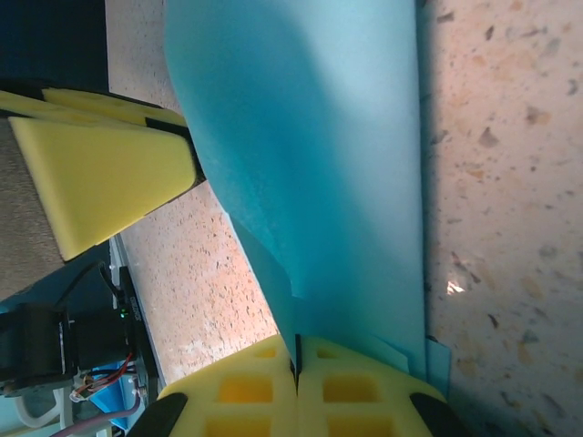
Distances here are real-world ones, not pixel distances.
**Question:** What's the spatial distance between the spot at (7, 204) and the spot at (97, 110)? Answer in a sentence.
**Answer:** The segment joining the spot at (7, 204) and the spot at (97, 110) has a length of 0.046 m.

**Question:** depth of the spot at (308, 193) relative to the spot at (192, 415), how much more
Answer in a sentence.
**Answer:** Compared with the spot at (192, 415), the spot at (308, 193) is farther from the lens by 0.030 m.

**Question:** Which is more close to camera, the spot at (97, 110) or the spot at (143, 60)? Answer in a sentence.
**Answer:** Of the spot at (97, 110) and the spot at (143, 60), the camera is closer to the spot at (97, 110).

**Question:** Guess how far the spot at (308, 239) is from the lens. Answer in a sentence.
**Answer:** Relative to the camera, the spot at (308, 239) sits at a depth of 0.089 m.

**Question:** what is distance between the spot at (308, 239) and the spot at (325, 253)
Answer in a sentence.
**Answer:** The estimated distance from the spot at (325, 253) to the spot at (308, 239) is 0.006 m.

